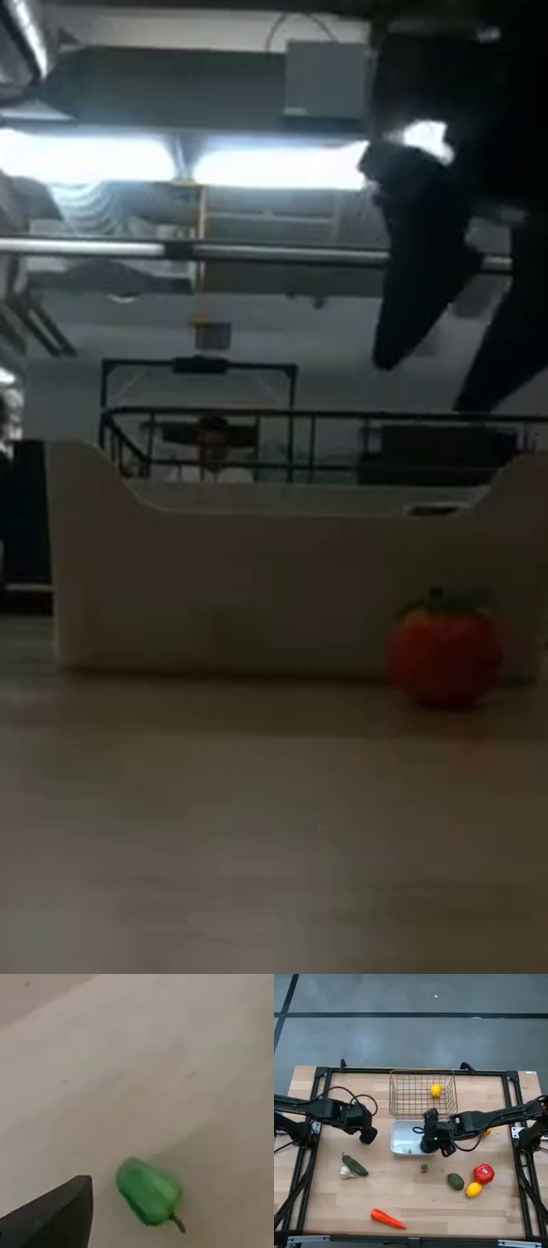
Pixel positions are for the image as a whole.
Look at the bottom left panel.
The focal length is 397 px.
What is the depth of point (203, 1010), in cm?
21.1
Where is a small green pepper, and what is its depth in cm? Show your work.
Position in the image: (148, 1193)
Opposite edges: (116, 1178), (178, 1209)
Size in the image = √((178 − 116)² + (1209 − 1178)²) = 69 px
Actual size ≈ 3.6 cm
Distance from the camera = focal length × actual size ÷ size in the image = 397 × 3.6 ÷ 69 = 20.7 cm
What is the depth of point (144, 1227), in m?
0.216
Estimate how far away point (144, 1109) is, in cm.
21.1
